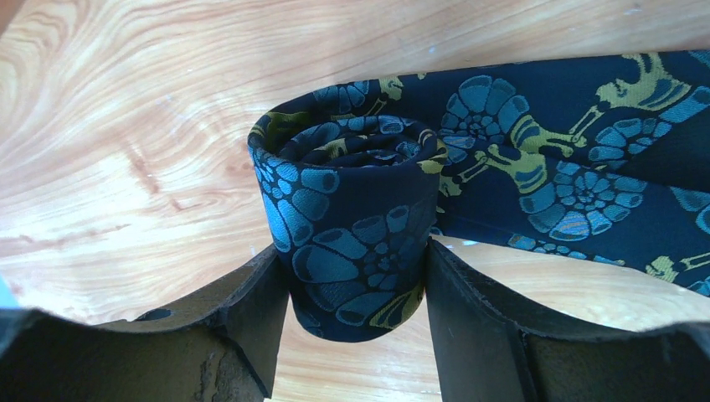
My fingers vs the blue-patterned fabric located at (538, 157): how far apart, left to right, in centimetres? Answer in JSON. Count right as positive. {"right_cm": 6.5}
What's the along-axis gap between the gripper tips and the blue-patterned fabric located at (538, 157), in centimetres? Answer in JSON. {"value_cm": 1.5}
